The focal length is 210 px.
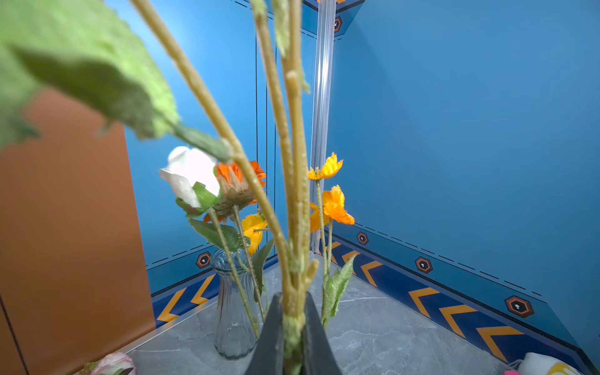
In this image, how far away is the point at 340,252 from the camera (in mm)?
848

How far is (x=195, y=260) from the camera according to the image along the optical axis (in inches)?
23.14

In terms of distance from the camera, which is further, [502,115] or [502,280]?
[502,280]

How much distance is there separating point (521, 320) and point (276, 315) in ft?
2.382

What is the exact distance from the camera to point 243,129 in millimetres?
612

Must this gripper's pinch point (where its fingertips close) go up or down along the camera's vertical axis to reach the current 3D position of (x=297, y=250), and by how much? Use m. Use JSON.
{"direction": "up", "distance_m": 0.028}

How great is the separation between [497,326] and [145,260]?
87.4cm

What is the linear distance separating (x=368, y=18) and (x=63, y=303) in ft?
3.269

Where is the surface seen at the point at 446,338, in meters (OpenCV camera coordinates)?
(0.386, 0.362, 0.525)

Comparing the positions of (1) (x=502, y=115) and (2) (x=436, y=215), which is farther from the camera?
(2) (x=436, y=215)

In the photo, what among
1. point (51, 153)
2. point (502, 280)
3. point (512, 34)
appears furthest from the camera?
point (502, 280)

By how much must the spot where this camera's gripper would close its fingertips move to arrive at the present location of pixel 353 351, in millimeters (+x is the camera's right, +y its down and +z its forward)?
(144, 312, 392)

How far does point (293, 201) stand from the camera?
0.242 ft

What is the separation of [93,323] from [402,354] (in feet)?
2.262

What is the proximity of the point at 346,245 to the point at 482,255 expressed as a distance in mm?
402

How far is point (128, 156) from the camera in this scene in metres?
0.438

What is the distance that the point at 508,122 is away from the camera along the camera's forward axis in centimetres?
45.5

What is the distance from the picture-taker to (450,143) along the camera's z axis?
53.5 centimetres

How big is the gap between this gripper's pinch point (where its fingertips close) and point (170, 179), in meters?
0.154

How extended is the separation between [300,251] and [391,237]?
702mm

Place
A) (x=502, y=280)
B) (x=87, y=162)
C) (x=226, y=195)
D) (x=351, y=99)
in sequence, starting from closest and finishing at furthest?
(x=226, y=195)
(x=87, y=162)
(x=502, y=280)
(x=351, y=99)

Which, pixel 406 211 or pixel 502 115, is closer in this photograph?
pixel 502 115

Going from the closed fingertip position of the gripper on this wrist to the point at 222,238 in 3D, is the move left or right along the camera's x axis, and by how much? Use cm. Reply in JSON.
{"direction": "left", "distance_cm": 7.2}

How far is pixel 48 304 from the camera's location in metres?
0.398

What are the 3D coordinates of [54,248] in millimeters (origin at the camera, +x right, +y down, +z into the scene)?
(-441, 113, 389)

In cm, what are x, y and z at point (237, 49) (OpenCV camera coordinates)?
(-14.5, -33.1, 55.2)

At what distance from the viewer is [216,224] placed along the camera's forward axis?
0.214 m
